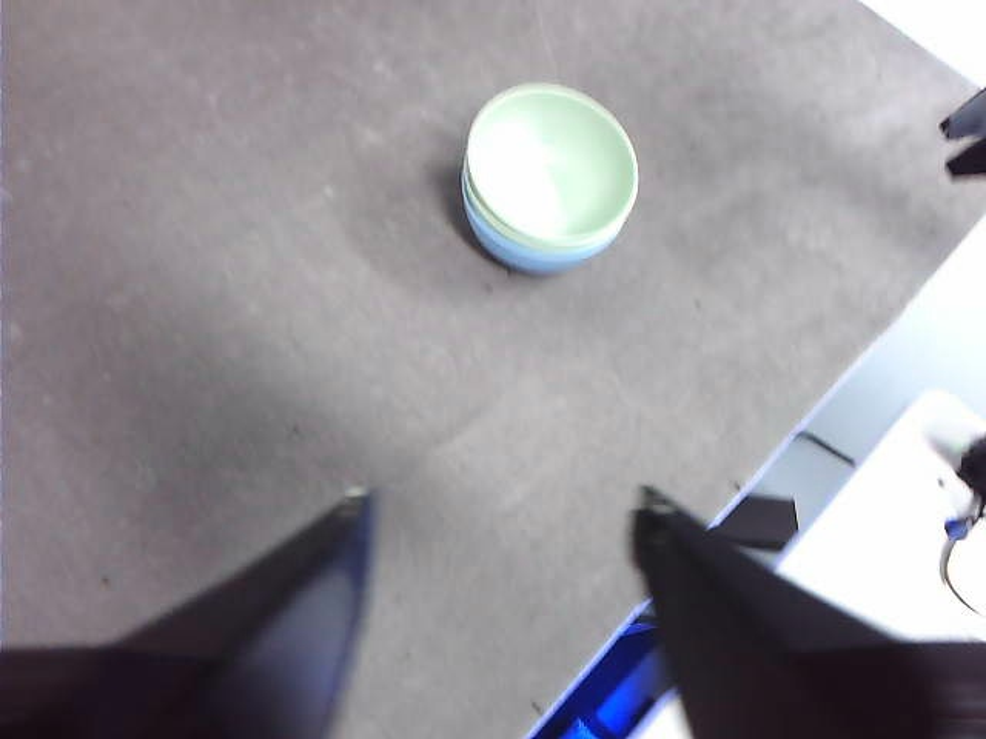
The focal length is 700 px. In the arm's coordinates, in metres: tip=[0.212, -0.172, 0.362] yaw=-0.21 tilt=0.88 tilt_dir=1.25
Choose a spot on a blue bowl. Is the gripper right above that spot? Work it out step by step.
Blue bowl: at (526, 257)
Going straight down, the gripper lands at: (432, 688)
Error right in the picture ≈ 0.059 m
Error up in the picture ≈ 0.311 m
Picture right, in the arm's axes = (cos(yaw), sin(yaw)) = (cos(-0.21), sin(-0.21)) = (0.978, -0.208)
Picture up, in the arm's axes = (-sin(yaw), cos(yaw)) = (0.208, 0.978)
Move = error right * picture right + error up * picture up = 0.059 * (0.978, -0.208) + 0.311 * (0.208, 0.978) = (0.122, 0.292) m
Target = tip + move = (0.212, -0.172) + (0.122, 0.292) = (0.334, 0.120) m
Distance to move = sqrt(0.122^2 + 0.292^2) = 0.316 m
Lined up (within 0.02 m)? 0.316 >= 0.02, so no
